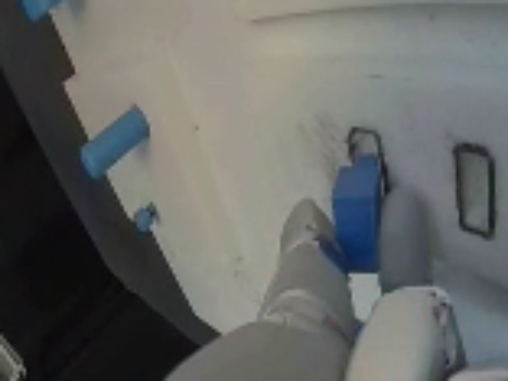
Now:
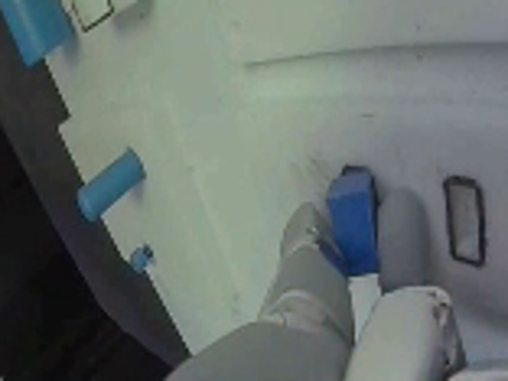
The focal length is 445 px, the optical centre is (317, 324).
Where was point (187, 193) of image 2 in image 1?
[191, 152]
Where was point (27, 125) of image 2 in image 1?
[32, 80]
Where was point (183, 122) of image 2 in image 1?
[188, 79]
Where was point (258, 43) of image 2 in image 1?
out of view
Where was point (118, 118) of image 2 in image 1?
[123, 74]
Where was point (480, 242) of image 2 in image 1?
[489, 213]
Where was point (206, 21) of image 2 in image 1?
out of view
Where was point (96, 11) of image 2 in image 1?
out of view
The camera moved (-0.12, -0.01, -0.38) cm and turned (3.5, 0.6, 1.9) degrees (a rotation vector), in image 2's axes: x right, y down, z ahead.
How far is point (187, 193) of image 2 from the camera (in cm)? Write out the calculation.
Match in image 1: (191, 152)
Lens distortion: too large to triangulate
Depth by eye ≈ 22.5 cm
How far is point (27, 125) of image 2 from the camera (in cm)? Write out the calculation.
Match in image 1: (32, 80)
Lens distortion: too large to triangulate
Depth by eye ≈ 38.8 cm
